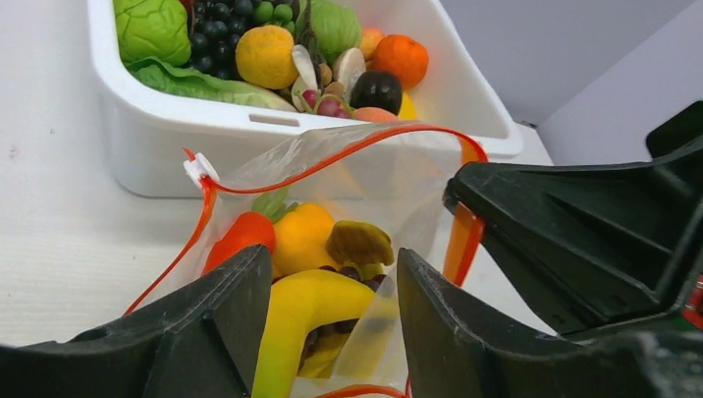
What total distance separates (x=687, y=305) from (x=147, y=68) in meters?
0.357

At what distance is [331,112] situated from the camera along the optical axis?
1.211 feet

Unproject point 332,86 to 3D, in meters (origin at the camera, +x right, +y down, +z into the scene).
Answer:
(-0.019, -0.110, 0.423)

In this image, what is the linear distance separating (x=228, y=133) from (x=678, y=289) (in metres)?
0.244

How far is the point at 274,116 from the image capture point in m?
0.294

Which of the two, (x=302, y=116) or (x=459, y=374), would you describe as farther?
(x=302, y=116)

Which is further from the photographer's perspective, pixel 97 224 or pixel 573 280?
pixel 97 224

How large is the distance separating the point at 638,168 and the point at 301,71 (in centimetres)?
29.1

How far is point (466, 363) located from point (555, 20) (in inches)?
31.54

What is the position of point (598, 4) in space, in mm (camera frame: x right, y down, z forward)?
(406, -320, 706)

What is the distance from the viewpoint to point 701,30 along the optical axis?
28.25 inches

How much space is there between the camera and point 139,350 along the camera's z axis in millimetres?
60

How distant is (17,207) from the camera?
31.4cm

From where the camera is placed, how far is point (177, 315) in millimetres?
84

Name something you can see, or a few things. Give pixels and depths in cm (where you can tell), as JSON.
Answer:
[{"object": "yellow banana", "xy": [301, 314]}, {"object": "orange-yellow pepper", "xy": [301, 237], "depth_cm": 30.4}]

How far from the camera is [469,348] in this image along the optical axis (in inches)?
2.61

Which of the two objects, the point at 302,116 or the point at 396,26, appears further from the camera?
the point at 396,26

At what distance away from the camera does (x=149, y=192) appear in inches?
14.14
